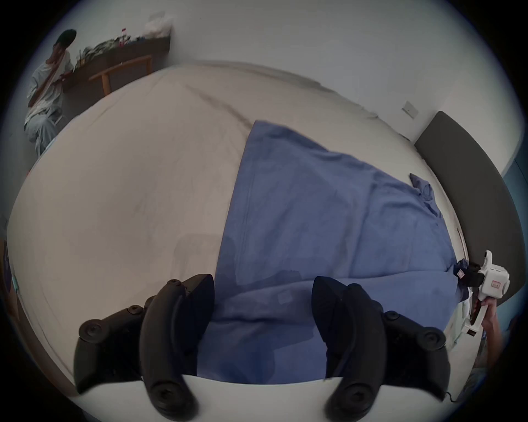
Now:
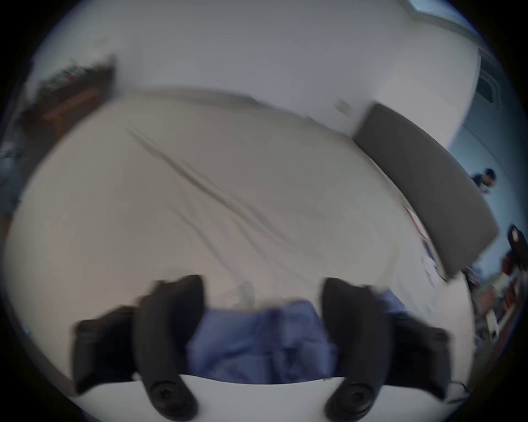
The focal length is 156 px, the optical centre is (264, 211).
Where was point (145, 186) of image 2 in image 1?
[198, 133]
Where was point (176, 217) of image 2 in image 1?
[236, 176]
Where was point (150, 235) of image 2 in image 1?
[193, 193]
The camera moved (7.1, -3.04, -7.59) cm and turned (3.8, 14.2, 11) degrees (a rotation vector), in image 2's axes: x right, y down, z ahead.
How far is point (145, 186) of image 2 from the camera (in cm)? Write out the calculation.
Same point in image 1: (198, 133)
Lens distortion: too large to triangulate
Depth by eye ≈ 25.6 cm
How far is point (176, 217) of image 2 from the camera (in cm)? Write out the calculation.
Same point in image 1: (236, 176)
Lens distortion: too large to triangulate
Depth by eye ≈ 24.4 cm
